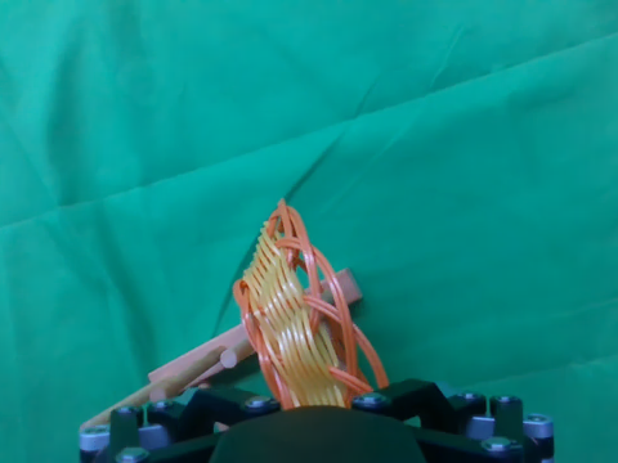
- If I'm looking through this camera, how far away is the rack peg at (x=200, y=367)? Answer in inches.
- Somewhere near 14.8in.
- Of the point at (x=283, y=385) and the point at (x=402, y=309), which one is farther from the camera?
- Farther: the point at (x=402, y=309)
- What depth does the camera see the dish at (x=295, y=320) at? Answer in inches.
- It's roughly 8.7in from the lens.
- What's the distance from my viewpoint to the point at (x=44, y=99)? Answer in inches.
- The depth is 16.5in.
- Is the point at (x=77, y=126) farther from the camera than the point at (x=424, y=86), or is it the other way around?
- Looks like the point at (x=77, y=126).
